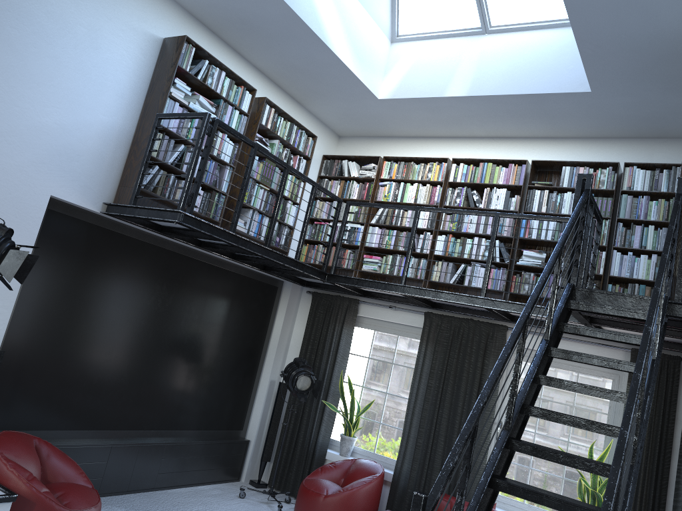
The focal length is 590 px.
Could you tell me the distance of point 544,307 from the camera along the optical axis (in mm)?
5150

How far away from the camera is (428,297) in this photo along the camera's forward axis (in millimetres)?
5714

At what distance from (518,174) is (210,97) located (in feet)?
10.9

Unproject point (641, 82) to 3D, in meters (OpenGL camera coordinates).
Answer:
(2.57, 1.28, -5.06)

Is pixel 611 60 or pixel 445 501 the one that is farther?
pixel 445 501

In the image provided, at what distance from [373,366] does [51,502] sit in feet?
13.0

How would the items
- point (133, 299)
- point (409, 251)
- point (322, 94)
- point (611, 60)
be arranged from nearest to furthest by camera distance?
point (611, 60) → point (133, 299) → point (409, 251) → point (322, 94)

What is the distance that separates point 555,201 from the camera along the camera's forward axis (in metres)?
6.07

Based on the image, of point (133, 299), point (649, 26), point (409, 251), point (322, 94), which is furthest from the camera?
point (322, 94)

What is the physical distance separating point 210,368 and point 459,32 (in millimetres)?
4512

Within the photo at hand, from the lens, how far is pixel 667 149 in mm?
5910

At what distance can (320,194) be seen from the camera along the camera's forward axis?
24.9ft

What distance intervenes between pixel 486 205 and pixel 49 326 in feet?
14.5

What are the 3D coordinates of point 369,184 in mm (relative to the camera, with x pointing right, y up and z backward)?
(349, 582, -7269)

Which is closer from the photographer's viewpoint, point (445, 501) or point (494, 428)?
point (445, 501)

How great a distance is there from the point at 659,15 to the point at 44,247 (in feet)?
16.3

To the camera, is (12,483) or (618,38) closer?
(12,483)

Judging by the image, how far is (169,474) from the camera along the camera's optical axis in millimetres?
6031

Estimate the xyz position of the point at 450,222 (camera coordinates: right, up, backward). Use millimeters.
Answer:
(1223, 104, -6586)

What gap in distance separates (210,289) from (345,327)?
1707mm

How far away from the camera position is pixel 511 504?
19.1ft

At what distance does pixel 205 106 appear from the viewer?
5592mm

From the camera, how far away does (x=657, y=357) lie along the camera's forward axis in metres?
3.19
